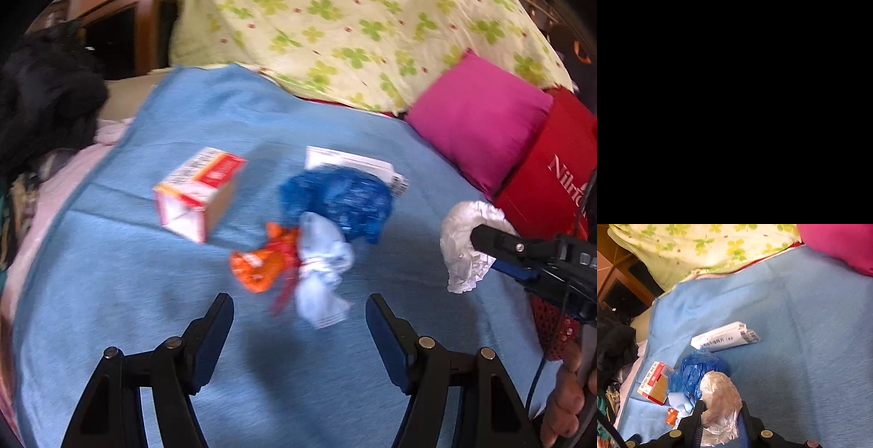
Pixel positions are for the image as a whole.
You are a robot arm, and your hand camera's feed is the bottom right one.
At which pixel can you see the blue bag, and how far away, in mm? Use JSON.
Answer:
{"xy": [696, 373], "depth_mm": 189}

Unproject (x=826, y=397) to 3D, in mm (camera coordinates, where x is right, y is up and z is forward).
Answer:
(101, -60, 134)

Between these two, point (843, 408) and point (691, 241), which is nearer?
point (843, 408)

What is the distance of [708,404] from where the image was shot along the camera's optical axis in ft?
0.343

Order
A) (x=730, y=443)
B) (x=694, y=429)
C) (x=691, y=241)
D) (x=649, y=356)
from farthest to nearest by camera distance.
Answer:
(x=691, y=241)
(x=649, y=356)
(x=730, y=443)
(x=694, y=429)

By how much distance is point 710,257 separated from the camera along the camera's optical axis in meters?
0.644

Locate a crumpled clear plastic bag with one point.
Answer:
[719,387]

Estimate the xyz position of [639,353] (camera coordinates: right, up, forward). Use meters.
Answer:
(-0.422, -0.061, 0.585)

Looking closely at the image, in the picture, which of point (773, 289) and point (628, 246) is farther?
point (628, 246)

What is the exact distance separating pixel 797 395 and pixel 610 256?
1.096 metres

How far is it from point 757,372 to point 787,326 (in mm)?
88

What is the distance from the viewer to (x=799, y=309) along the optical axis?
0.243 metres

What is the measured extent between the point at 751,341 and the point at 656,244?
800mm

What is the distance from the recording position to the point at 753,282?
40.6cm

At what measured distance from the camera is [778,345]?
21.7cm

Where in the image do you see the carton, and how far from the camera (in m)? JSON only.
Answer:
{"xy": [655, 385], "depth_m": 0.257}

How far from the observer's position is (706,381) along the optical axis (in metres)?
0.121

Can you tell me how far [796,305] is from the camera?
253mm

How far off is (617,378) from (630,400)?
25.5 centimetres

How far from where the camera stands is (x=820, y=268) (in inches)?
11.87
